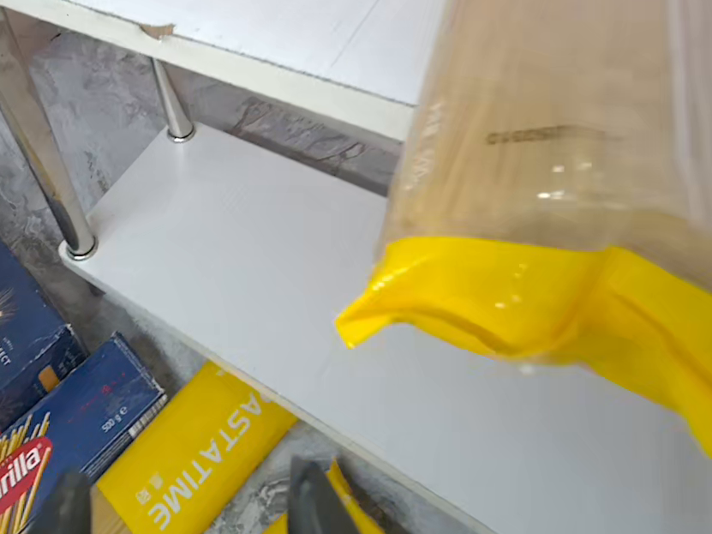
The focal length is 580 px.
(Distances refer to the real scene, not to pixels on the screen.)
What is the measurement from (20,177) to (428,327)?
2.114ft

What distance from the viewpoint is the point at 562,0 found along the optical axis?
178 millimetres

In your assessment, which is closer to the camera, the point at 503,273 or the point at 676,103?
the point at 503,273

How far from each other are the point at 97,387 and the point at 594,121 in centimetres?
42.5

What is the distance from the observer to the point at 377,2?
0.228m

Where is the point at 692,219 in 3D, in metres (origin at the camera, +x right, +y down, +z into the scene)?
(0.063, -0.011, 0.138)

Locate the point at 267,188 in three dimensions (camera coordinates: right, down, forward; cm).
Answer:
(-8.5, -7.0, 54.6)

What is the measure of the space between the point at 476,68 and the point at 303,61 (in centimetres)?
6.9

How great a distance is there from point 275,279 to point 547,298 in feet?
1.235

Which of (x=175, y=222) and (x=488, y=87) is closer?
(x=488, y=87)

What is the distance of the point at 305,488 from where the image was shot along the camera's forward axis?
3.70 inches

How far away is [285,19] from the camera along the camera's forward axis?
22.2 centimetres

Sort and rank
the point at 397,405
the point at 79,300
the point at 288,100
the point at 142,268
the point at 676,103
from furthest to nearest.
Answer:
the point at 79,300 → the point at 142,268 → the point at 397,405 → the point at 288,100 → the point at 676,103

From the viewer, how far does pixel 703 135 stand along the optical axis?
15.2 centimetres

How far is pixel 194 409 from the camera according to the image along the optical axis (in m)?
0.471

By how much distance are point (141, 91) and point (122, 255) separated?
0.309 meters

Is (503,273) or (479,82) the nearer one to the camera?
(503,273)

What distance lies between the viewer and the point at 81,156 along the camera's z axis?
0.641m

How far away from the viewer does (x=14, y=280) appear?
46.7 centimetres

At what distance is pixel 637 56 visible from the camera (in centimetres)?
16.5

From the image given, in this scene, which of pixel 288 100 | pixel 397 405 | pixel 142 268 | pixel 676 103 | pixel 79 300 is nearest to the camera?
pixel 676 103

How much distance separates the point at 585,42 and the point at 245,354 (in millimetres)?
344

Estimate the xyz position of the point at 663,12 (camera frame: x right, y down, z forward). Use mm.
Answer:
(79, -65, 175)
